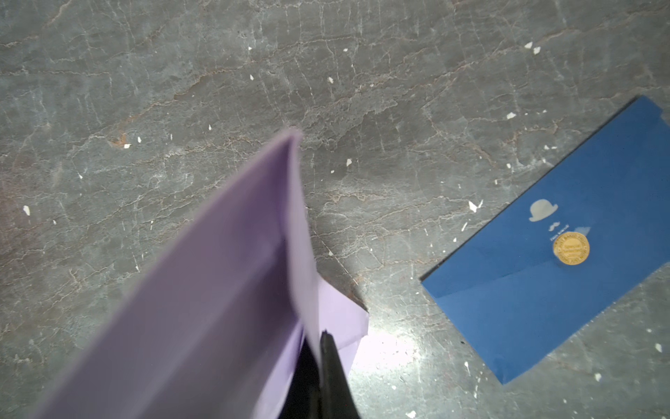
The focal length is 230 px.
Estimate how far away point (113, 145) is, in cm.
22.3
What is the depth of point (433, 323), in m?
0.205
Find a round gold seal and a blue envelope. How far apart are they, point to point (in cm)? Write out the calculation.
Round gold seal: pixel (571, 246), depth ~ 19.2 cm
Blue envelope: pixel (517, 300), depth ~ 19.7 cm
Gap across the image ~ 5.9 cm
Depth gap = 19.7 - 19.2 = 0.5 cm
Straight-line distance = sqrt(gap across the image**2 + depth gap**2) = sqrt(5.9**2 + 0.5**2) = 5.9 cm
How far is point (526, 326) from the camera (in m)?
0.197
